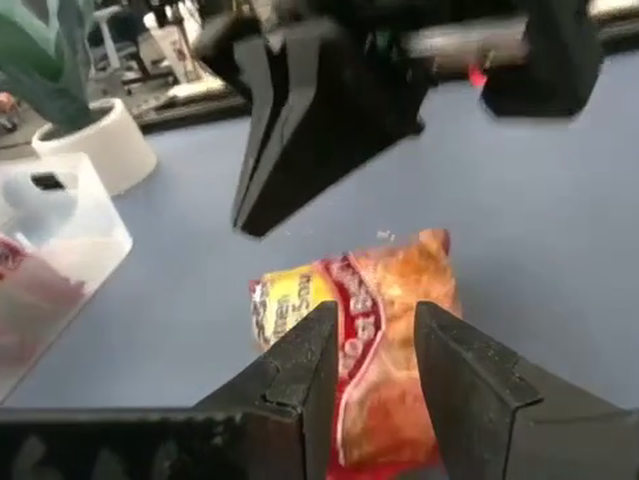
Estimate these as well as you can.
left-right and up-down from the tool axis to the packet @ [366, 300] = right: 1 mm / down: 21 mm
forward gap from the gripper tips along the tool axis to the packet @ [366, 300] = 50 mm
